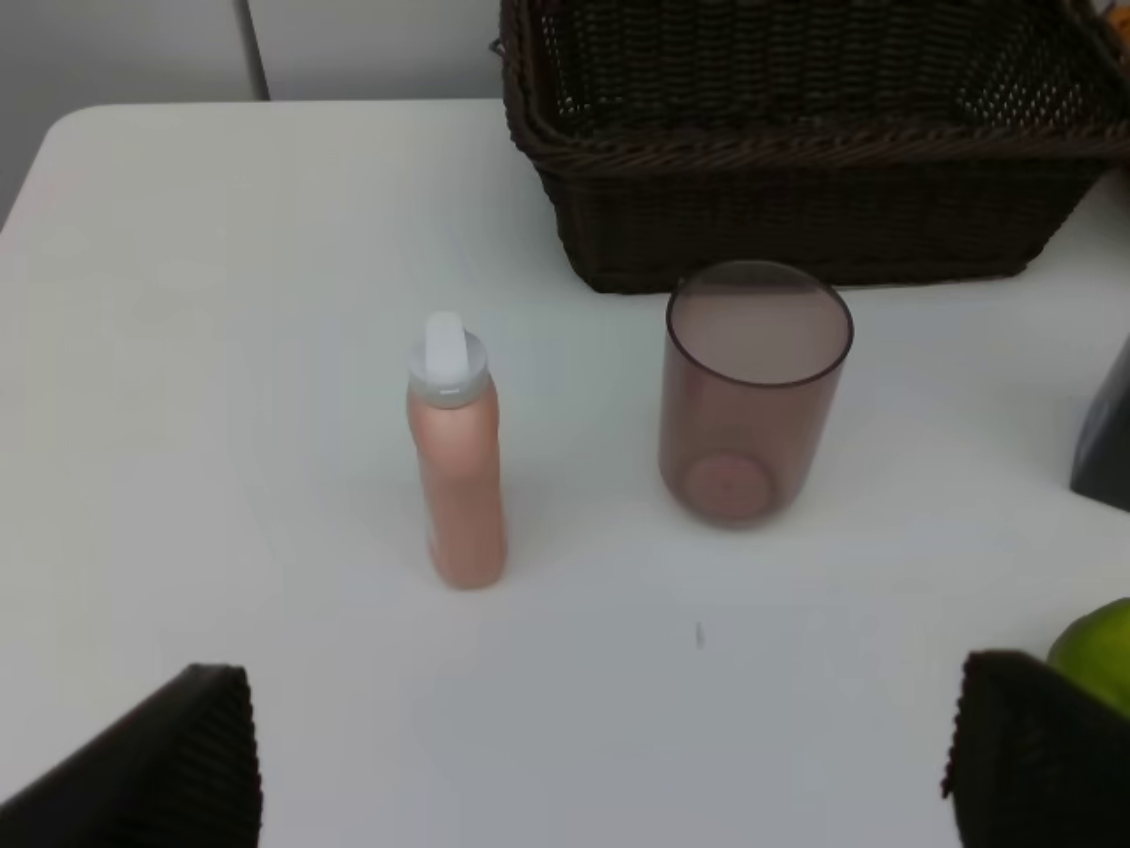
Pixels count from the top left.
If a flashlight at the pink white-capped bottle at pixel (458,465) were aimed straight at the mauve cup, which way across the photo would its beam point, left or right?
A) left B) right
B) right
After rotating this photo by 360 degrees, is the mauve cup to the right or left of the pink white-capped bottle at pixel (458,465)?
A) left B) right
B) right
